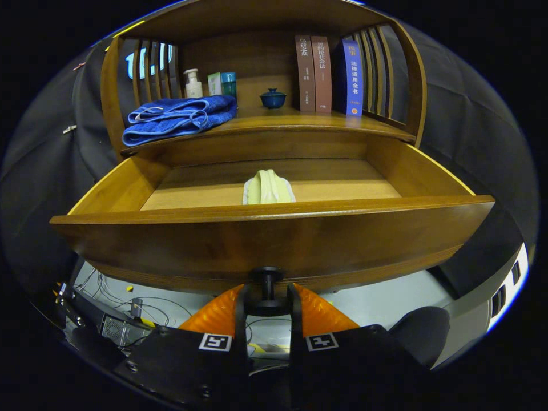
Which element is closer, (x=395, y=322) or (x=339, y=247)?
(x=339, y=247)

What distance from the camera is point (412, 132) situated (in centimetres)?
26.3

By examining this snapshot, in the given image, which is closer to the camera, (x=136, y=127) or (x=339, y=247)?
(x=339, y=247)

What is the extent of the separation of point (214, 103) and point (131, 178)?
217 mm

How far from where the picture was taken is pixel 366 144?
39.3 centimetres

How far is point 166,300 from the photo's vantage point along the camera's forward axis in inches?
33.45

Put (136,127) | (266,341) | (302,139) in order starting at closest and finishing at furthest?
(136,127)
(302,139)
(266,341)

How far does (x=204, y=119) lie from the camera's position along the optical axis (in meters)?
0.253

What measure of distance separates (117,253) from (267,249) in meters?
0.149

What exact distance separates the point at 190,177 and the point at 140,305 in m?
1.123

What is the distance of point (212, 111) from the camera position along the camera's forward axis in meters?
0.273

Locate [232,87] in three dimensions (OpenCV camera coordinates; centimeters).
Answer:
(-11.3, -38.2, 41.3)

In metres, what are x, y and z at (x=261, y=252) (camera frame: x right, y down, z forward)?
(-0.009, 0.038, 0.129)

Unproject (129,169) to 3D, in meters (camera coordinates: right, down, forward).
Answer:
(-0.261, -0.078, 0.259)

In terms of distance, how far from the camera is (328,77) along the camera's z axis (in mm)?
345

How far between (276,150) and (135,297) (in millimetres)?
1312

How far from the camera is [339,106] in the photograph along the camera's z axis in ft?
1.382

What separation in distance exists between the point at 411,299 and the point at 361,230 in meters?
1.144

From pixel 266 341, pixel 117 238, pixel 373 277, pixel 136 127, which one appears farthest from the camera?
pixel 266 341

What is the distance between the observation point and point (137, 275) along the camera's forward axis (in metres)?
0.143

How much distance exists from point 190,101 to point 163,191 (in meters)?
0.211

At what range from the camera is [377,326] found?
0.200 ft
